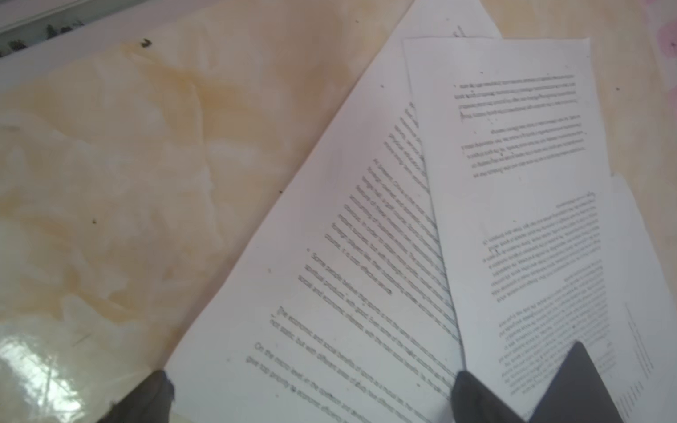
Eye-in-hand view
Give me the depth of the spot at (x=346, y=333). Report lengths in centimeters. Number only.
16.6
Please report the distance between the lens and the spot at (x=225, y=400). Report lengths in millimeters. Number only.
134
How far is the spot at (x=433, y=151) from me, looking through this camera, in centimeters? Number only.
20.2
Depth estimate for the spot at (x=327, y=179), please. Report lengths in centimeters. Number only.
16.5
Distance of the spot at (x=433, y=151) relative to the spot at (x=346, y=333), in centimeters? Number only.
12.0
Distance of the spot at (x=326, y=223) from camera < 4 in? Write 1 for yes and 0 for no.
0
